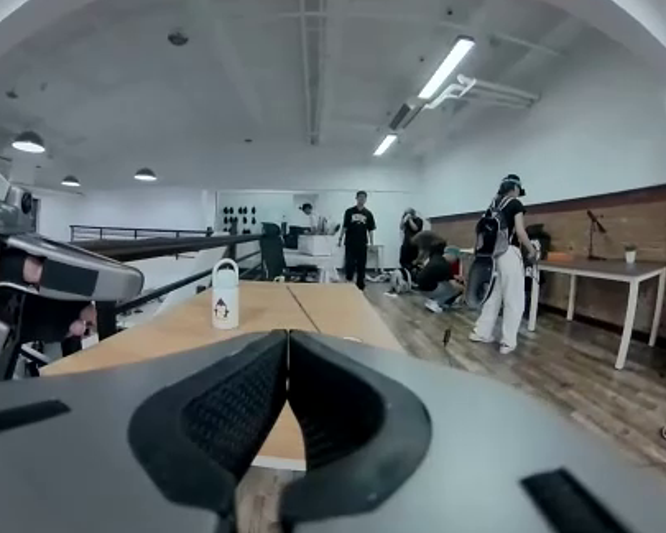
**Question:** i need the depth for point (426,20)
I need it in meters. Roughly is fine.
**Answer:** 1.6m

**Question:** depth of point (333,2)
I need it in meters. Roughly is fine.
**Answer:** 1.6m

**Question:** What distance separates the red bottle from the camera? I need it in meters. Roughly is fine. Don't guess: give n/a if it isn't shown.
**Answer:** n/a

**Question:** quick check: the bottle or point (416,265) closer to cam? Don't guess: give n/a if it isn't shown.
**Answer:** the bottle

